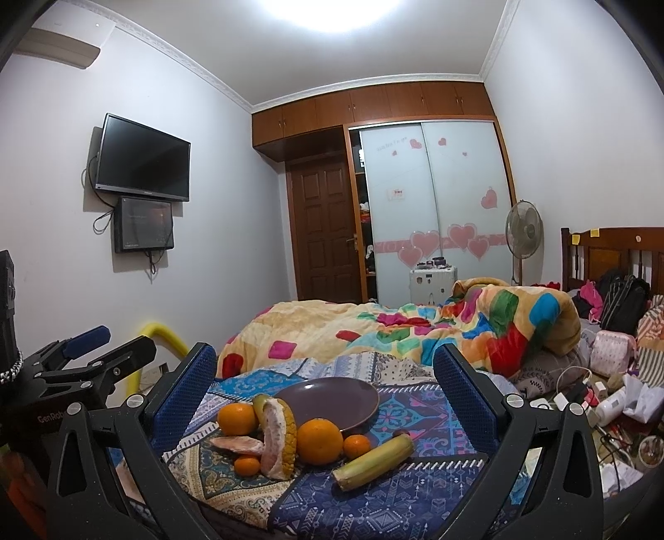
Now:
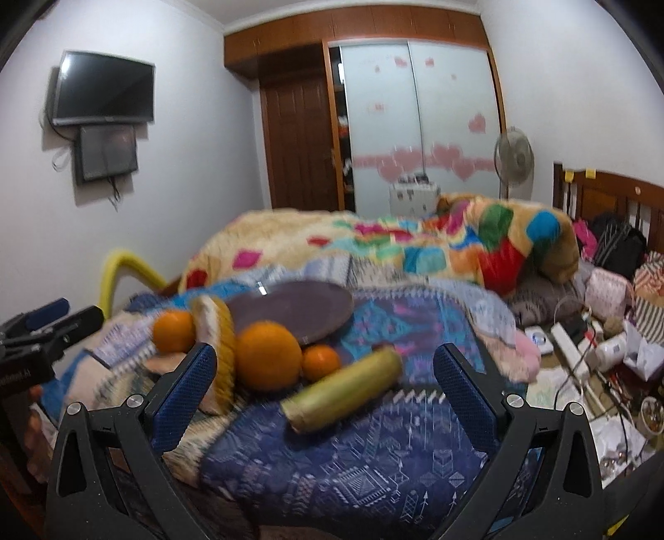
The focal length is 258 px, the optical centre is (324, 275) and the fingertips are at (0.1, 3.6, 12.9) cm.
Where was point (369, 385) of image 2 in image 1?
[391, 459]
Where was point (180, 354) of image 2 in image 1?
[245, 437]
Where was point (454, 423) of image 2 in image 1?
[448, 482]
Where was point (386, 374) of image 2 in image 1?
[403, 452]
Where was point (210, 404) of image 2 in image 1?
[278, 474]
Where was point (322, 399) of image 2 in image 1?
[359, 469]
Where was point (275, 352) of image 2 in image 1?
[325, 438]
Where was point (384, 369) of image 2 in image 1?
[401, 449]
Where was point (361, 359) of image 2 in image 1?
[385, 443]
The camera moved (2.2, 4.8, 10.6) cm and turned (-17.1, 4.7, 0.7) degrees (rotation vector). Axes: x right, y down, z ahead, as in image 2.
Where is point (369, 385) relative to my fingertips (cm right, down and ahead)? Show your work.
Match in image 1: (391, 459)
Lens distortion: too large to triangulate
Depth by eye ≈ 19.0 cm
Right of the camera ≈ 3.6 cm
Down from the camera ≈ 8.8 cm
Offset = (right, down, depth) − fingertips = (3.6, 8.8, 19.0) − (0.1, 3.6, 12.9) = (3.5, 5.2, 6.1) cm
Between the fingers? no
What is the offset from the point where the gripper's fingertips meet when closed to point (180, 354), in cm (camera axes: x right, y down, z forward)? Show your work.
Match in image 1: (245, 437)
Lens distortion: too large to triangulate
Depth by eye ≈ 25.0 cm
Right of the camera ≈ -16.4 cm
Down from the camera ≈ 9.0 cm
Offset = (right, down, depth) − fingertips = (-16.4, 9.0, 25.0) − (0.1, 3.6, 12.9) = (-16.5, 5.4, 12.1) cm
Between the fingers? no
